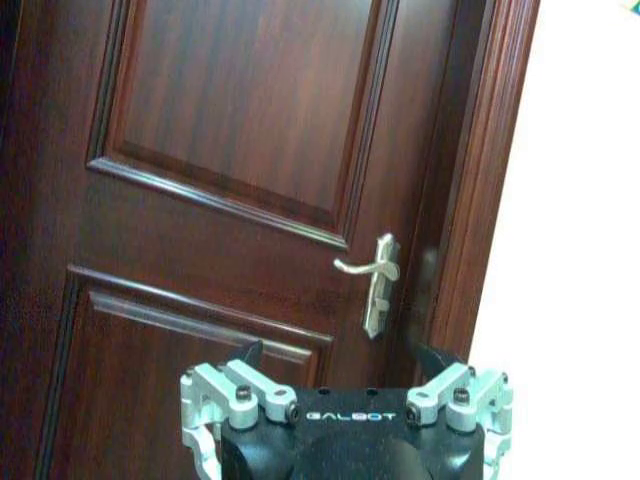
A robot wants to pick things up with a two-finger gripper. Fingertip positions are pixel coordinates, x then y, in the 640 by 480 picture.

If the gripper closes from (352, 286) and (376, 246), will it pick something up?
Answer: Yes

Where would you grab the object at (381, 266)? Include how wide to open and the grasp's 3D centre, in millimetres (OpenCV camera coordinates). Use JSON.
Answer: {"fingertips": [[362, 278], [365, 253]], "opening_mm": 34, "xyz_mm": [69, 29, 577]}

